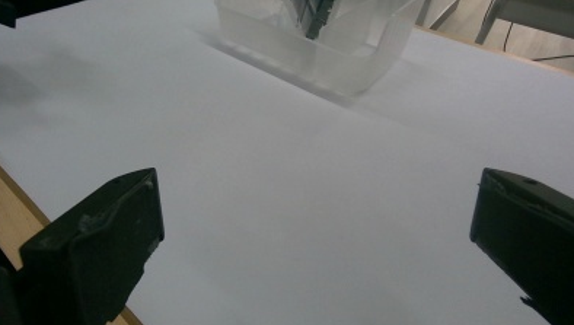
Tell me whether the surface at (255, 76) is closer to the camera than the bin seen at (322, 47).

no

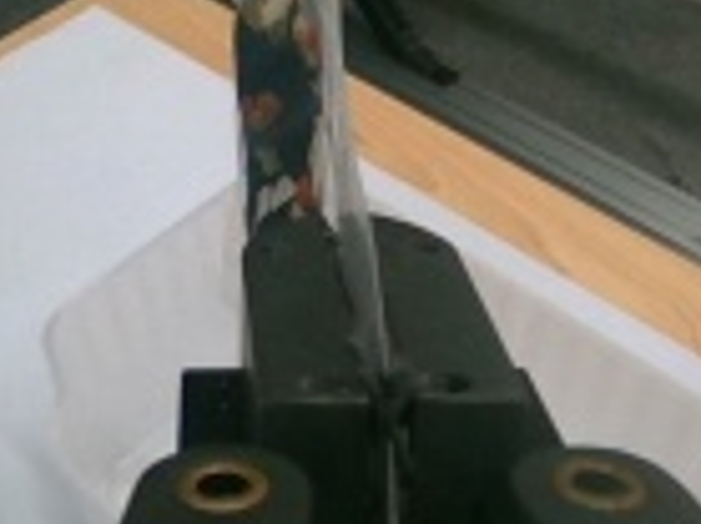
Tell me whether the tray seen at (143, 350) is closer to the camera than the surface at (582, 17).

yes

